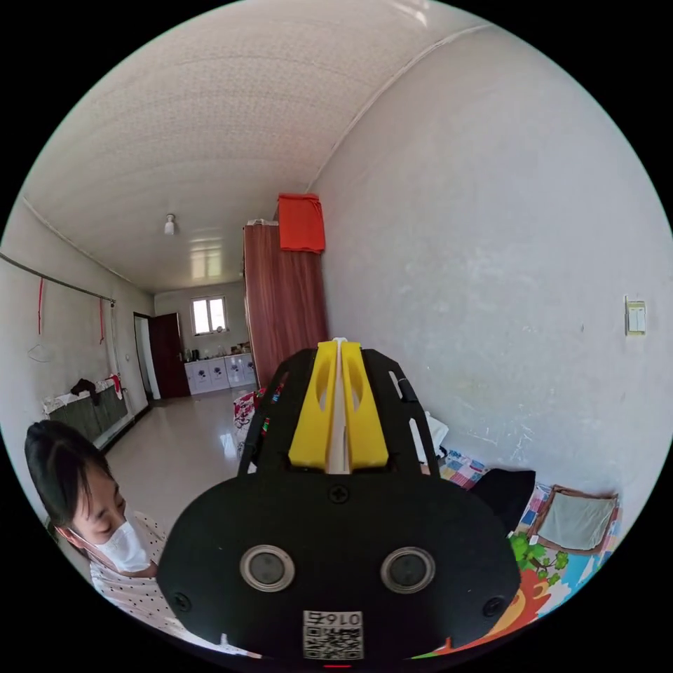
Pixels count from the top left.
For this image, is pixel (295, 385) less than 0.2 m away from the camera?
(A) No
(B) Yes
Answer: (B)
For this image, is pixel (238, 362) less than 8 m away from the camera?
(A) No
(B) Yes
Answer: (B)
For this image, is pixel (200, 340) less than 2 m away from the camera?
(A) No
(B) Yes
Answer: (A)
For this image, is pixel (379, 330) less than 3 m away from the camera?
(A) Yes
(B) No
Answer: (A)
